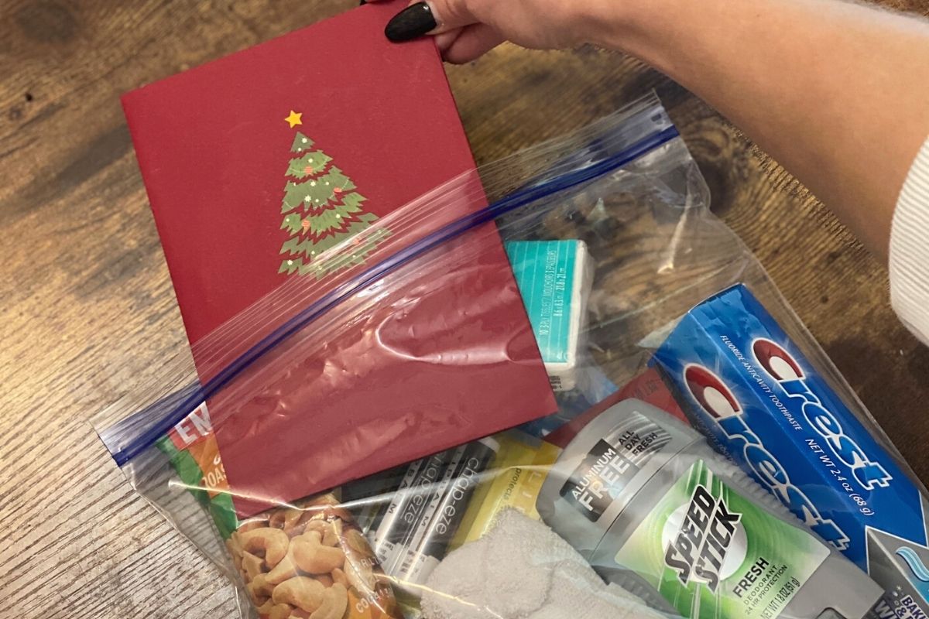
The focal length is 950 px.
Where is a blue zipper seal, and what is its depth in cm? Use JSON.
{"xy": [380, 274], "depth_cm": 38.3}
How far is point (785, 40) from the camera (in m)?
0.312
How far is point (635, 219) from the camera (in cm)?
43.1
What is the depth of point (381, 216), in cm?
38.8
